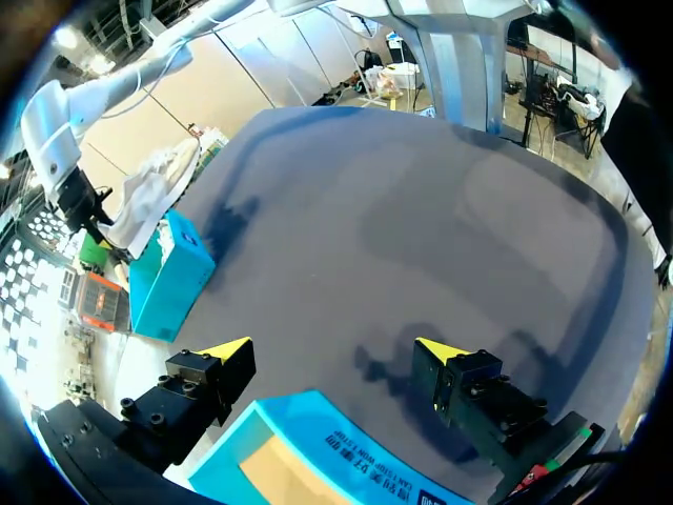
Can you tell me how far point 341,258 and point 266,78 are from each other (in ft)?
7.55

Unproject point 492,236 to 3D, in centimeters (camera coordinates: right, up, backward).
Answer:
(25.9, 3.6, -29.7)

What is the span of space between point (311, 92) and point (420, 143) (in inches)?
92.33

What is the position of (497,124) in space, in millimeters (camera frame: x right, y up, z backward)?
(671, 548, -603)

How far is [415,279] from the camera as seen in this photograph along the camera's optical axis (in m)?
0.33

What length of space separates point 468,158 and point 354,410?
20.12 inches

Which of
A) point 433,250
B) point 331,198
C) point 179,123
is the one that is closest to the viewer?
point 433,250

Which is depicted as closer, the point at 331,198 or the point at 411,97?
the point at 331,198

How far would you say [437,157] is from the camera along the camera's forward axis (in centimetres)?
39.8

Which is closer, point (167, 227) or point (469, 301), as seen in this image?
point (469, 301)

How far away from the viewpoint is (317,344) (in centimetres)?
34.7

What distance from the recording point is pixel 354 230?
1.334 feet

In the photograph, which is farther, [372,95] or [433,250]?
[372,95]

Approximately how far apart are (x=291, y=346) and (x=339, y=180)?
1.178ft

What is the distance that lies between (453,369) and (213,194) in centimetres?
87.8

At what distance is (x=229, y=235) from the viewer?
0.57 metres

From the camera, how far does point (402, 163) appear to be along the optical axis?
1.404ft

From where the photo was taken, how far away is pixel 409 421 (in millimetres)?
240

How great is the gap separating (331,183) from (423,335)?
0.36 meters

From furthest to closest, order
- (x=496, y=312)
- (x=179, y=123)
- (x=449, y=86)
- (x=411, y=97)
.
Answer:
(x=411, y=97) > (x=179, y=123) > (x=449, y=86) > (x=496, y=312)

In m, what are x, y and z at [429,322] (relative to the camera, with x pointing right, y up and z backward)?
(0.137, -0.094, -0.292)

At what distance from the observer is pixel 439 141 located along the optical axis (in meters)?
0.41

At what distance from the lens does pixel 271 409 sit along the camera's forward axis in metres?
0.20
